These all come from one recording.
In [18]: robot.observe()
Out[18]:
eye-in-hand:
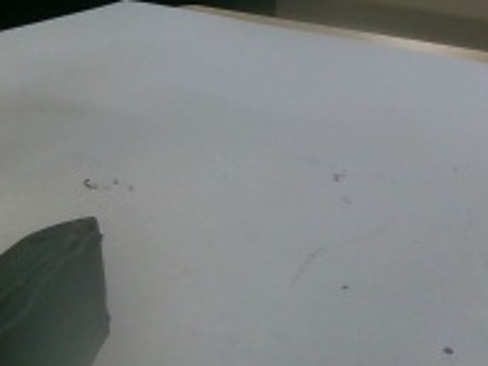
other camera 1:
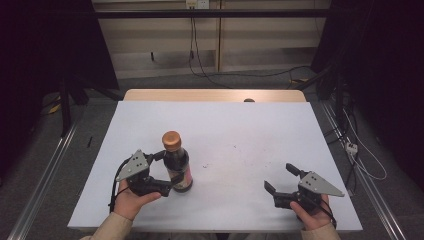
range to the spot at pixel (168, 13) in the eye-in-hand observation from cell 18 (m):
0.63
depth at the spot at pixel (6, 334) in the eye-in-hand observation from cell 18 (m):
0.06
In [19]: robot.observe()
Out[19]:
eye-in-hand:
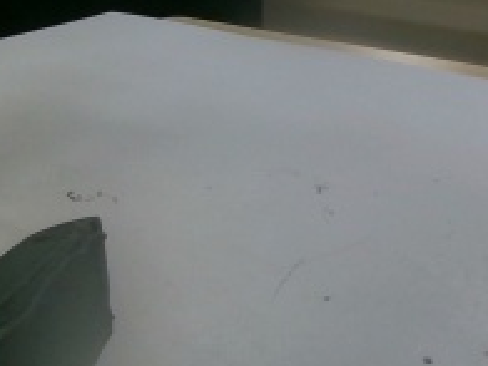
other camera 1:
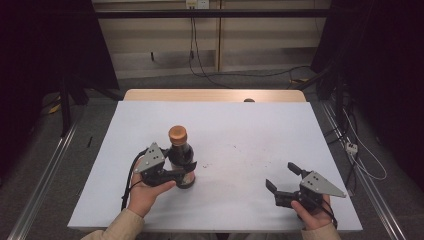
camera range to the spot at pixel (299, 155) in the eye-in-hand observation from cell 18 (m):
0.31
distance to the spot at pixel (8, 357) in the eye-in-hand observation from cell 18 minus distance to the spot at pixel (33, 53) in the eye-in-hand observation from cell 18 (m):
-0.46
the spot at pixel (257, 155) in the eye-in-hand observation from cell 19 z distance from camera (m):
0.33
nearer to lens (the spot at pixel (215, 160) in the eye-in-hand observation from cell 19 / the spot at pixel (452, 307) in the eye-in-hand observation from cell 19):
spot at pixel (452, 307) in the eye-in-hand observation from cell 19
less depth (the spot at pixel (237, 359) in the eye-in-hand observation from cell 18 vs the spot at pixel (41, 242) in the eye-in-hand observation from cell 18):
spot at pixel (41, 242) in the eye-in-hand observation from cell 18
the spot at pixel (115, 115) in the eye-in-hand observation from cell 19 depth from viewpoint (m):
0.40
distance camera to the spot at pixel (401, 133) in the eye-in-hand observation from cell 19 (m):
0.34
